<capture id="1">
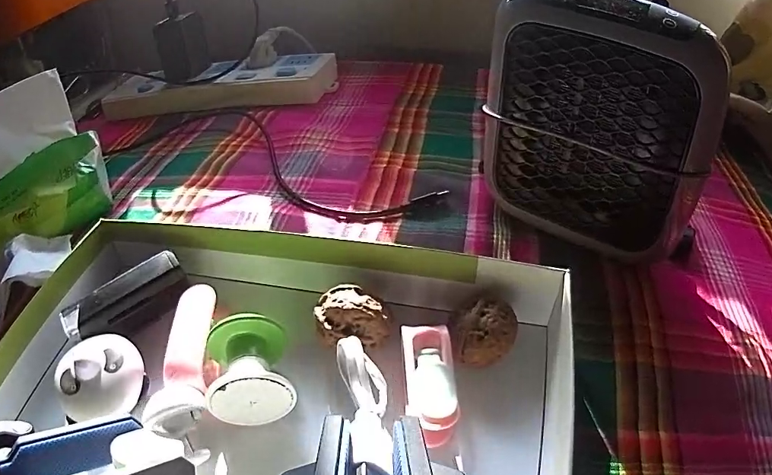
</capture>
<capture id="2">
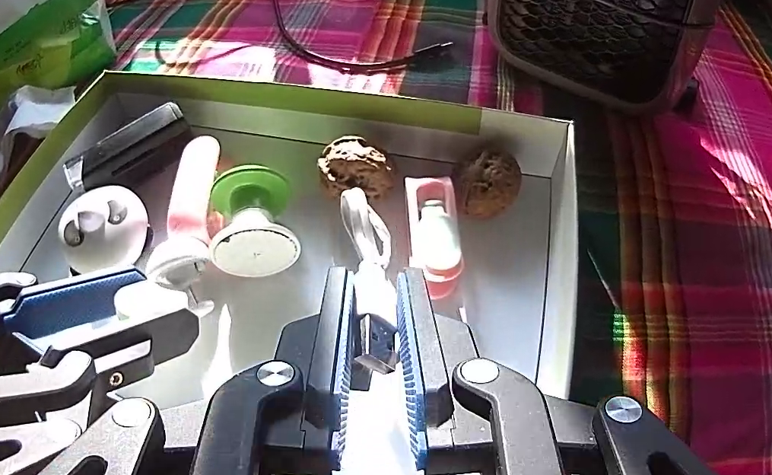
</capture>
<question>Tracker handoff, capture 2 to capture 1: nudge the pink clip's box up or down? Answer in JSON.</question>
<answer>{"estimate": "down"}</answer>
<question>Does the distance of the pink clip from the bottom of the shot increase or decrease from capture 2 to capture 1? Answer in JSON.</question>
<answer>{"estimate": "decrease"}</answer>
